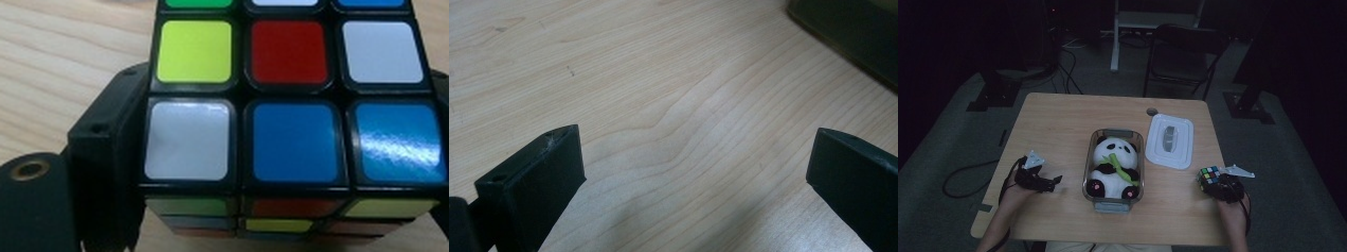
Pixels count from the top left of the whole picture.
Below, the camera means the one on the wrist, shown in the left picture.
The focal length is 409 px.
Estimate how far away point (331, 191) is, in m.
0.070
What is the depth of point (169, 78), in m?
0.079
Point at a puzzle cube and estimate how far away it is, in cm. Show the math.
Pixel: (290, 68)
Endpoints: (149, 98), (434, 98)
Span in pixels = 434 − 149 = 285 px
Real span ≈ 5.5 cm
Depth = focal length × real span ÷ span in pixels = 409 × 5.5 ÷ 285 = 7.9 cm
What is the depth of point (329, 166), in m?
0.072
